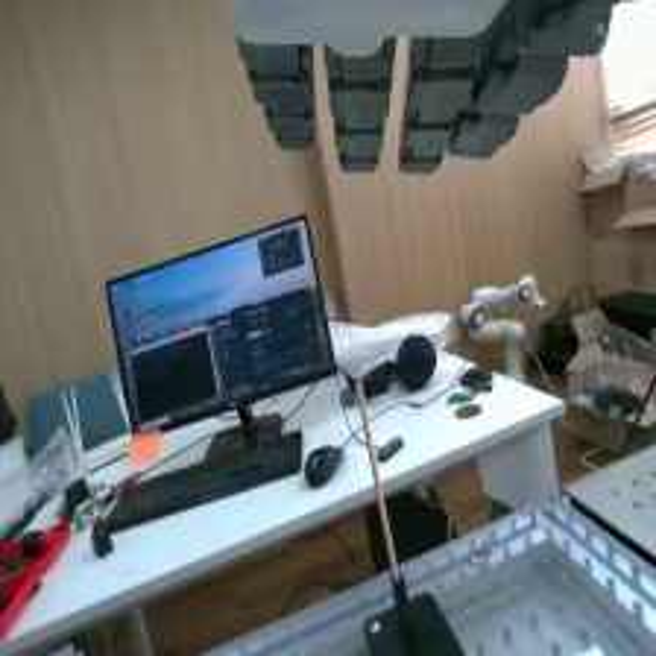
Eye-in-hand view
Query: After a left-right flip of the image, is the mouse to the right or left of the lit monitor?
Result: Left.
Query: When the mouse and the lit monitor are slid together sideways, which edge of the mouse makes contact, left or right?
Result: Left.
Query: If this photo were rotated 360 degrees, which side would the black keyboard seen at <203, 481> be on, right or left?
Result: Left.
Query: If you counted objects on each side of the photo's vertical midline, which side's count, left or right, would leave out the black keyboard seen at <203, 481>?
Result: Right.
